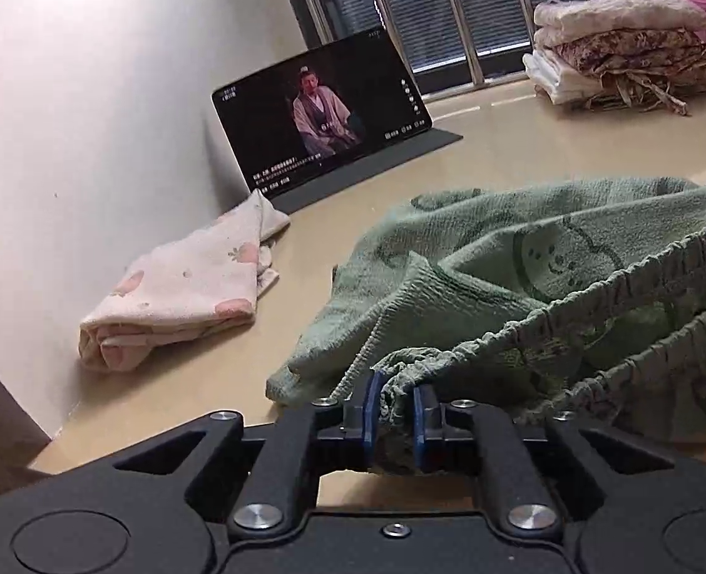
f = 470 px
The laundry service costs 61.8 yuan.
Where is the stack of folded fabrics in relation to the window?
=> The stack is on the table next to the window.
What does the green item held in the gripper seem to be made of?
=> It seems to be made of soft, textured fabric.
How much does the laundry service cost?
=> 61.8 yuan
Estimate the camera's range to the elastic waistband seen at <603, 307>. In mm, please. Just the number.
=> 139
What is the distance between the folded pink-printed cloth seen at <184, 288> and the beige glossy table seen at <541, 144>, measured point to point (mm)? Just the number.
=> 407
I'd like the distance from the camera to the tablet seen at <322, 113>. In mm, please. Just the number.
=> 653
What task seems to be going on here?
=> The gripper seems to be handling a piece of clothing, perhaps to fold it.
